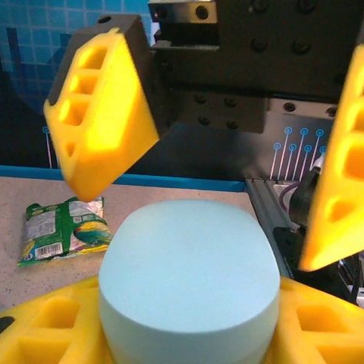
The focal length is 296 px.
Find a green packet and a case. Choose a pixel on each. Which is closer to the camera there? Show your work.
Green packet: at (64, 231), depth ≈ 43.9 cm
Case: at (190, 280), depth ≈ 5.8 cm
Depths: 5.8 < 43.9
Closer: case
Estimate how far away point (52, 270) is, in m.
0.404
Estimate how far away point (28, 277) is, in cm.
38.9
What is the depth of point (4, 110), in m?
0.660
